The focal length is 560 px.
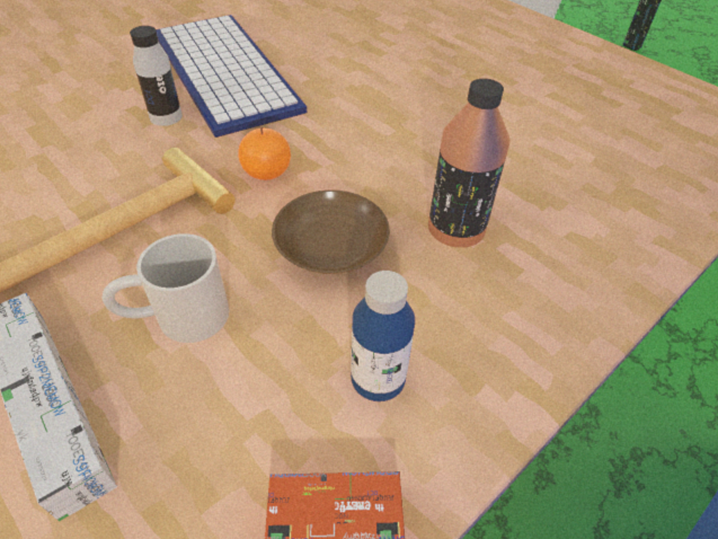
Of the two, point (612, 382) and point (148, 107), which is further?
point (612, 382)

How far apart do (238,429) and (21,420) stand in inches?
6.26

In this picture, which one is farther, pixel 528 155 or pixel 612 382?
pixel 612 382

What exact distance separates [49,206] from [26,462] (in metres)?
0.331

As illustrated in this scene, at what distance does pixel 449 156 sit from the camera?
526 mm

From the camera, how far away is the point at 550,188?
2.189 ft

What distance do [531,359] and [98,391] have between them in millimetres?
381

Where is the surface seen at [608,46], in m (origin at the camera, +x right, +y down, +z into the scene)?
(0.404, -0.361, 0.907)

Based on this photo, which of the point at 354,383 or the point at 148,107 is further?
the point at 148,107

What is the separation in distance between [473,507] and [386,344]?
14.1cm

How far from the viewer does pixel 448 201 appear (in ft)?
1.836

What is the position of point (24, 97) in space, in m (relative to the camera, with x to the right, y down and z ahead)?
(-0.463, -0.237, 0.771)

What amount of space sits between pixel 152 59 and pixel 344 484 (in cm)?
54.2

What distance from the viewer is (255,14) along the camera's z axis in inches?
37.63

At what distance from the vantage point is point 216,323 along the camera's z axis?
1.678ft

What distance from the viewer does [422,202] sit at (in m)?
0.646

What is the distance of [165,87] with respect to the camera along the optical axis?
69.8cm

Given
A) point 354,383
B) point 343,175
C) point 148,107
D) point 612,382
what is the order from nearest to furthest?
point 354,383, point 343,175, point 148,107, point 612,382

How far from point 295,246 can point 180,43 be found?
0.459m

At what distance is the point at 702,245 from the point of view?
610 mm

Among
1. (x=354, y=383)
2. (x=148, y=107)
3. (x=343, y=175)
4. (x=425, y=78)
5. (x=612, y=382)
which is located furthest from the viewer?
(x=612, y=382)

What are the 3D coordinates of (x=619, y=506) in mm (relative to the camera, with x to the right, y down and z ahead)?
(480, 438, 1030)

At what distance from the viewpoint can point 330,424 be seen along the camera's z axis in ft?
1.514
